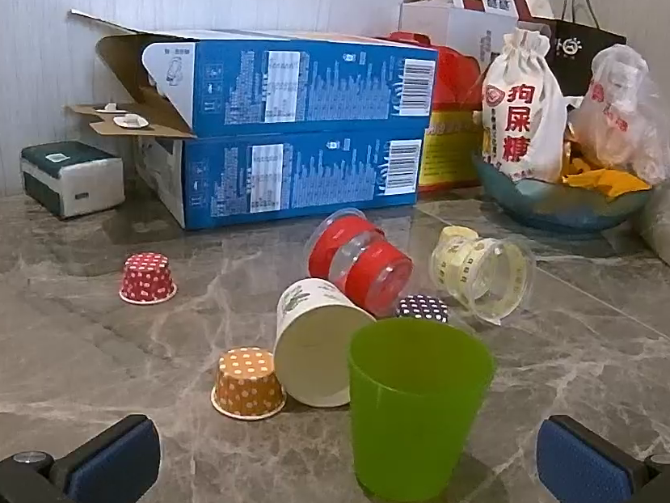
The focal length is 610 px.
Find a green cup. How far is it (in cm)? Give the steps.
Pixel: (420, 375)
Edge pixels: (367, 489), (437, 322)
Size in pixels = √((437 - 367)² + (489 - 322)²) = 181 px
Actual size ≈ 9.9 cm
Distance = focal length · actual size / size in pixels = 610 · 9.9 / 181 = 33.4 cm
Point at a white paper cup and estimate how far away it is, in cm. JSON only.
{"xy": [317, 321], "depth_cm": 37.0}
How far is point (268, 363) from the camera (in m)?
0.381
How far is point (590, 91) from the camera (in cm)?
70.2
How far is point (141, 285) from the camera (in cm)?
49.0
